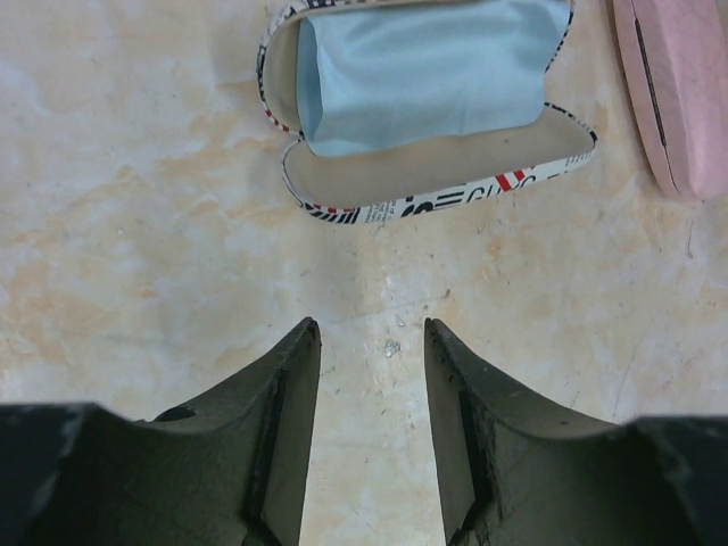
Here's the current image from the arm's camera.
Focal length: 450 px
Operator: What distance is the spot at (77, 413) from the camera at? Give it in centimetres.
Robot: 3.5 centimetres
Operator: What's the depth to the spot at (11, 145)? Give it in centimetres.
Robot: 17.8 centimetres
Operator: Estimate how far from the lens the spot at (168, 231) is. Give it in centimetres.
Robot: 19.9 centimetres
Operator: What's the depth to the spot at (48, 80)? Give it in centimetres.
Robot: 18.2 centimetres
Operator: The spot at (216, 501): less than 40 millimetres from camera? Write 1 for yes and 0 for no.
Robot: 0
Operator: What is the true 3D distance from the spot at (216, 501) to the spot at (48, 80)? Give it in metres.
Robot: 0.200 metres
